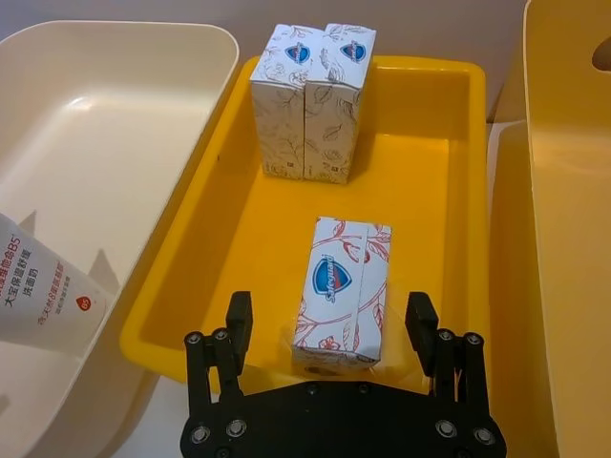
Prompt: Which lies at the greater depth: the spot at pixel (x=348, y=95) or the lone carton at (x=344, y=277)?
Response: the spot at pixel (x=348, y=95)

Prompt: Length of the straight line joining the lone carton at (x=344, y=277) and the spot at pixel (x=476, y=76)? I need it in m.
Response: 0.19 m

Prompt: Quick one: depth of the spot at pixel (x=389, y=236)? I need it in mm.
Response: 171 mm

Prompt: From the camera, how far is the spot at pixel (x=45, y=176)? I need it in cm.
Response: 35 cm

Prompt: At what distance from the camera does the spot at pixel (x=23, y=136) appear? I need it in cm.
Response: 37 cm

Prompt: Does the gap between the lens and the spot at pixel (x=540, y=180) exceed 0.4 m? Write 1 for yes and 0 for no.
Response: 0

